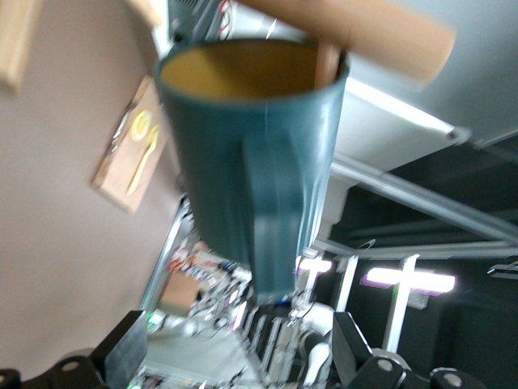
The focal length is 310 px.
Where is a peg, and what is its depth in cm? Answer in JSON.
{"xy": [364, 33], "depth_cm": 12.0}
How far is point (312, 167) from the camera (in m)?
0.145
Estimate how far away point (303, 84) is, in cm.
17.0
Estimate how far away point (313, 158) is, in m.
0.142
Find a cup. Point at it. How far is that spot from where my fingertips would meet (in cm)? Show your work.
Where the fingertips would meet: at (241, 316), depth ≈ 16.4 cm
Cup: at (252, 162), depth ≈ 12.6 cm
Ahead = object depth − fingertip depth = 12.6 − 16.4 = -3.8 cm
Right of the fingertips ≈ 0.7 cm
Down from the fingertips ≈ -7.6 cm
Total distance = √(ahead² + right² + down²) = √((-3.8)² + 0.7² + (-7.6)²) = 8.5 cm
